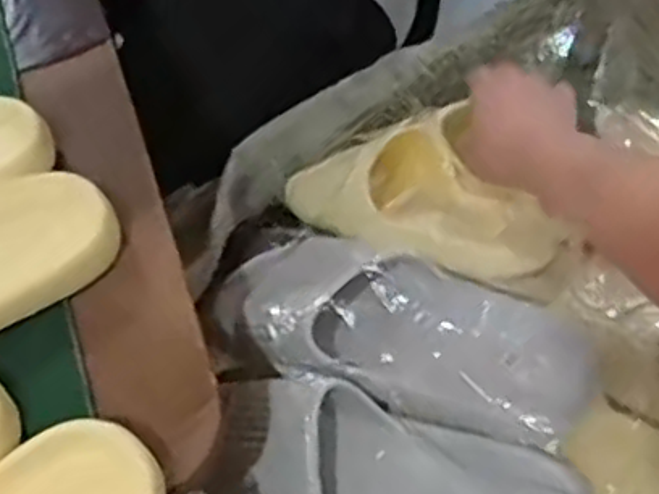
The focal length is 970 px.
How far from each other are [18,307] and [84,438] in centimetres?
10.4

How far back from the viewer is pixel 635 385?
2.105 feet

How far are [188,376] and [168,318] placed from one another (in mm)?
40

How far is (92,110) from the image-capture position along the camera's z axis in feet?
2.111

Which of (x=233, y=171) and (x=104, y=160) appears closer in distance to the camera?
(x=104, y=160)

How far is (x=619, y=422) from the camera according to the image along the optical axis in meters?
0.619

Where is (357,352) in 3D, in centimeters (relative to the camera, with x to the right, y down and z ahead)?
(1.8, 6.6, 60.3)

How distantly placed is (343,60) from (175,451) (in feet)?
2.127

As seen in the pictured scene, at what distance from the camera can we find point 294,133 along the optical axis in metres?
0.823

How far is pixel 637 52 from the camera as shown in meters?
0.778

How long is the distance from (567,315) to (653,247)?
18.0cm

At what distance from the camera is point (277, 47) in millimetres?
1000

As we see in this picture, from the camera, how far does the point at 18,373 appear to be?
538 millimetres

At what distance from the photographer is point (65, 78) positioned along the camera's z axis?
26.10 inches

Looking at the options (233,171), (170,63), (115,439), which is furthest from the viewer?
(170,63)

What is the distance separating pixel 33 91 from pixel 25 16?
10.1cm

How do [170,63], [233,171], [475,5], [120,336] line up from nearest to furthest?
1. [120,336]
2. [233,171]
3. [170,63]
4. [475,5]

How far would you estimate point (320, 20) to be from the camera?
1012 mm

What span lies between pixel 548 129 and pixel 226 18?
446mm

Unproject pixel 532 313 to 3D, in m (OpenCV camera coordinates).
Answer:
(0.129, 0.043, 0.605)

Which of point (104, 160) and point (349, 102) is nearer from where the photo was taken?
point (104, 160)

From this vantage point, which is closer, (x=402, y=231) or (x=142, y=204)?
(x=142, y=204)

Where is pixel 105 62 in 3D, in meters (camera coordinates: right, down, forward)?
(-0.152, -0.126, 0.678)
